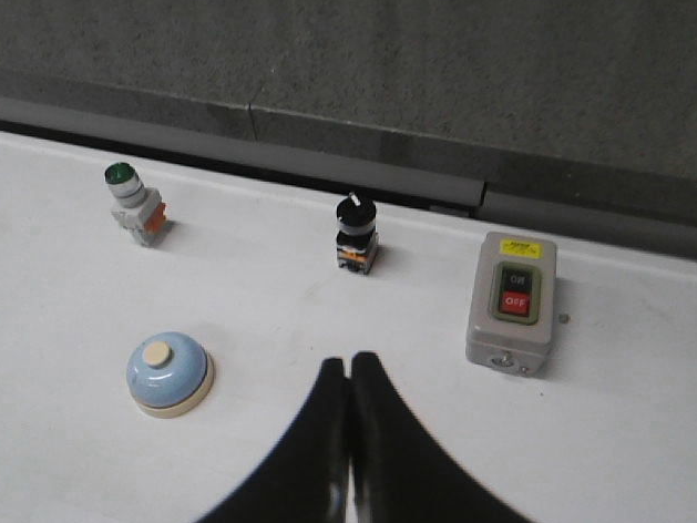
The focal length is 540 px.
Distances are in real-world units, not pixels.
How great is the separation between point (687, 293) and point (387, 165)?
0.929 ft

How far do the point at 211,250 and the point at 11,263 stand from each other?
187 millimetres

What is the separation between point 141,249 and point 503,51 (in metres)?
0.404

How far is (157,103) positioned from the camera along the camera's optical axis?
52.6 cm

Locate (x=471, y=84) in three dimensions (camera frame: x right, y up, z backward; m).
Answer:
(0.115, 0.165, -0.509)

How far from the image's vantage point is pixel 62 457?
15.78 inches

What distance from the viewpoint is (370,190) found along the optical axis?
556mm

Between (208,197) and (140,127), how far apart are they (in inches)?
4.32

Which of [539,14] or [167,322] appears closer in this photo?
[167,322]

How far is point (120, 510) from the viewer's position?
1.239 feet

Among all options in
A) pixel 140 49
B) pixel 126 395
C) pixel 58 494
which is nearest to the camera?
pixel 58 494

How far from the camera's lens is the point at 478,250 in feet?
1.668

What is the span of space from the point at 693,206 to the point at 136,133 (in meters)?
0.533

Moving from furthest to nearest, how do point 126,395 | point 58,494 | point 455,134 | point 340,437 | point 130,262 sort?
point 130,262, point 455,134, point 126,395, point 58,494, point 340,437

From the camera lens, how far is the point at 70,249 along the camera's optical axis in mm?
525

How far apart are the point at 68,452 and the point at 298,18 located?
0.472m

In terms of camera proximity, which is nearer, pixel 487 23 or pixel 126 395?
pixel 126 395

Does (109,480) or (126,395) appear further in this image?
(126,395)

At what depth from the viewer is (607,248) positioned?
505 millimetres

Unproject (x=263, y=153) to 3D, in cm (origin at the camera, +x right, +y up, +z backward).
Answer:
(-8.7, 11.1, -55.6)

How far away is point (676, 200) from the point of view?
0.440m

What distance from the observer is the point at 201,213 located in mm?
549

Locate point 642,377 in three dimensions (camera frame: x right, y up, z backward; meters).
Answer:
(0.225, -0.089, -0.425)
